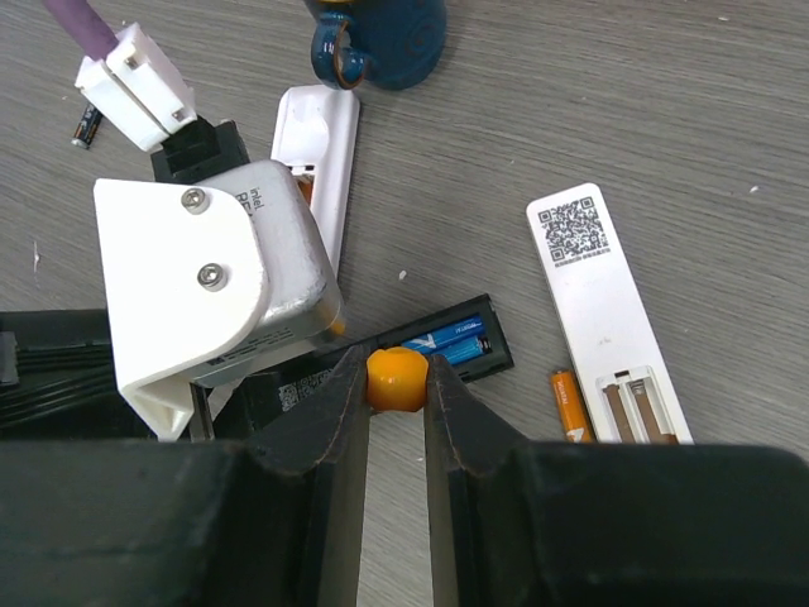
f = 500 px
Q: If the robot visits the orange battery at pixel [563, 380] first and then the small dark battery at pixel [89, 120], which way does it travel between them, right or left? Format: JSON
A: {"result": "left"}
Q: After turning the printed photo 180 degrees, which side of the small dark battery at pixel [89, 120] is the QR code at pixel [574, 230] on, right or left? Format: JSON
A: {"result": "left"}
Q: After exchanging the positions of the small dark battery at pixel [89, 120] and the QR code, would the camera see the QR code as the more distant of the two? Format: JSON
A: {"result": "yes"}
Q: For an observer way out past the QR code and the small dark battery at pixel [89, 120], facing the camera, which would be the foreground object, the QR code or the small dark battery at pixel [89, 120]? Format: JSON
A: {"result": "the small dark battery"}
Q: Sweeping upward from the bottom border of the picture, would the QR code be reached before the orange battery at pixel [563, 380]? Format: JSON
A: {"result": "no"}
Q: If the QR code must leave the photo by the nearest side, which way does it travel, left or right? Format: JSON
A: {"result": "right"}
